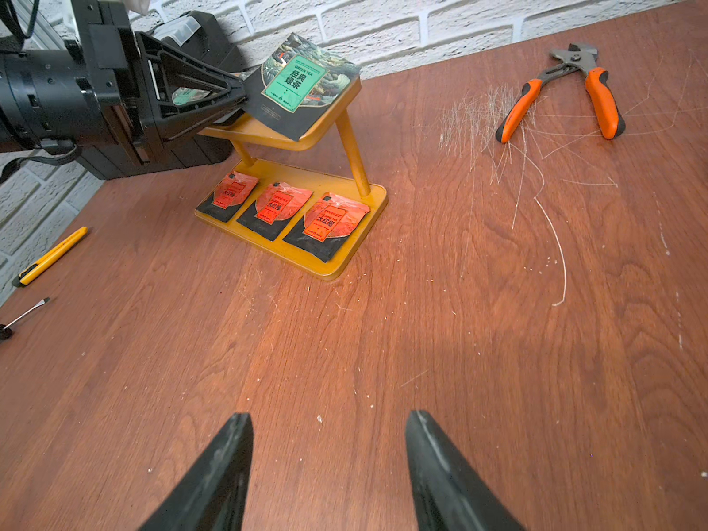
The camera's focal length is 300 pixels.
1. How far from the camera would you say point [617, 320] is?
Approx. 24.9cm.
2. How much further from the camera does point [175, 159] appear to be than point [620, 293]?
Approx. 29.7cm.
3. Tell me the distance from the viewpoint to point [459, 363].
Approx. 25.7cm.
4. From this vantage point, how far off is point [566, 455]?
Approx. 21.3cm.
5. Is distance camera to point [10, 48] smaller than 37cm? (Y/N)
Y.
6. At what distance from the camera does point [28, 423] appear?
Approx. 32.9cm.
